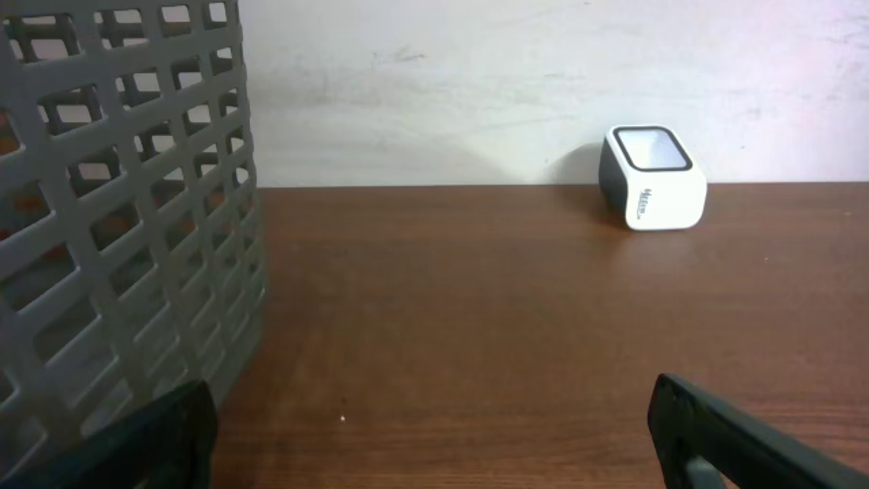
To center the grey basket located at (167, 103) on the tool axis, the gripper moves 11.6 centimeters left and 4.4 centimeters up.
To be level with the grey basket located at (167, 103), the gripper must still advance 12.7 centimeters.
